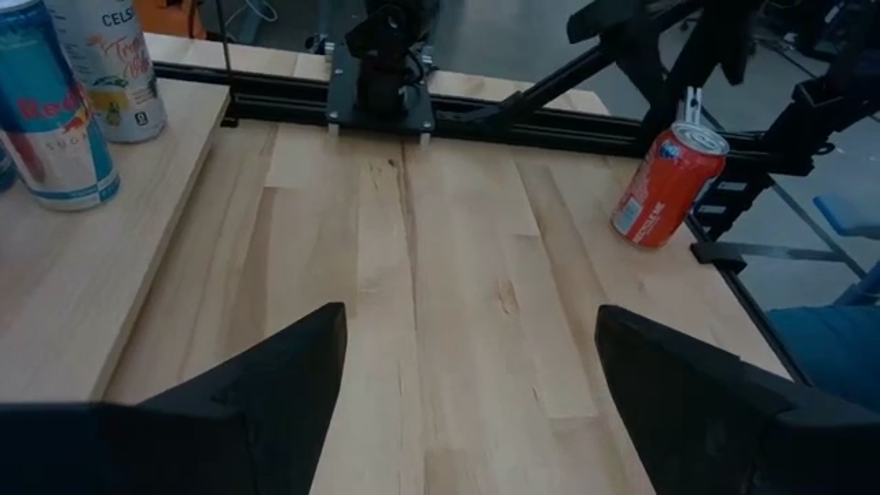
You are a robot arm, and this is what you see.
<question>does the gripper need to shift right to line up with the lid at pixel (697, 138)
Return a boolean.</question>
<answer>true</answer>
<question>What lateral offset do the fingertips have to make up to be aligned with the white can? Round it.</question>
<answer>10 in to the left</answer>
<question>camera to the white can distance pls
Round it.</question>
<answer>12 in</answer>
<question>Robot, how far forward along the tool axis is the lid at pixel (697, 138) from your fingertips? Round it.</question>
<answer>13 in</answer>
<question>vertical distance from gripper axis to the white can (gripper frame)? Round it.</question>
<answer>4 in up</answer>
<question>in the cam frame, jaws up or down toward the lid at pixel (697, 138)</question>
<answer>up</answer>
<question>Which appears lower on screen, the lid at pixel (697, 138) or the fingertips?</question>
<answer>the fingertips</answer>
